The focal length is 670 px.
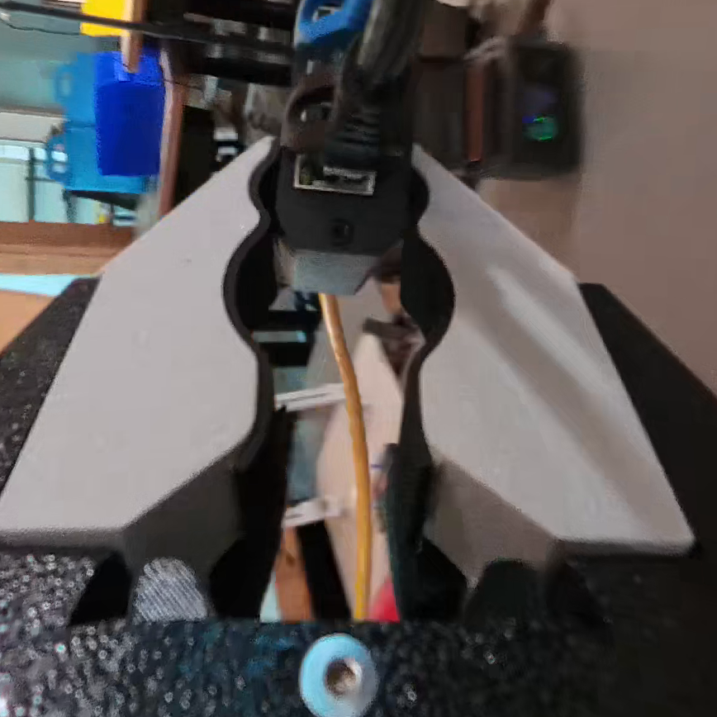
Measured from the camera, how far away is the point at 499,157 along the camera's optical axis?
1.152 ft

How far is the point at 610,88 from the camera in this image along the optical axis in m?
0.336

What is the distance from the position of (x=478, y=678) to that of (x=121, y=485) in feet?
0.123

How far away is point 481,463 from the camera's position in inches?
2.92

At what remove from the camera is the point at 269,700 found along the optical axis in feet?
0.180

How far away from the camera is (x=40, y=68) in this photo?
11.197 feet

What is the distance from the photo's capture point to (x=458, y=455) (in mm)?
75

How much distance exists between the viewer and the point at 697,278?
304 mm

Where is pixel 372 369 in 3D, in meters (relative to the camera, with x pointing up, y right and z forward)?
(0.001, 0.011, 0.630)

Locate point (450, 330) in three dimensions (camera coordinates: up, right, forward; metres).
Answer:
(0.005, 0.012, 0.088)

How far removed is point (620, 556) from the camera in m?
0.069

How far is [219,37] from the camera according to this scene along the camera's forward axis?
4.654 ft

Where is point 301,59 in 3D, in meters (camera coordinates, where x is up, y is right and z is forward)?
(0.051, -0.010, 0.102)
